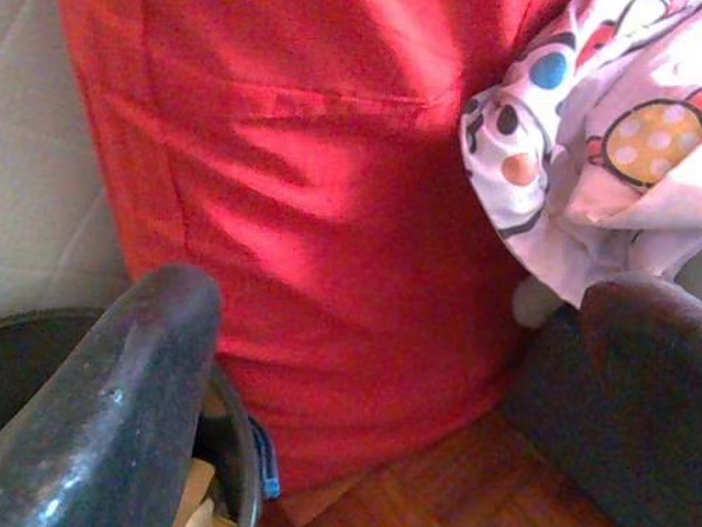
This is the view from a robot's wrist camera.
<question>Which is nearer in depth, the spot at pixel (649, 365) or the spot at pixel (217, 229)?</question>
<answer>The spot at pixel (649, 365)</answer>
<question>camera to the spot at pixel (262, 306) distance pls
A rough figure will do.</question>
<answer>416 millimeters</answer>
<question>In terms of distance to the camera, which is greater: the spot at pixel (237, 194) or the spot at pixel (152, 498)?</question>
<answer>The spot at pixel (237, 194)</answer>
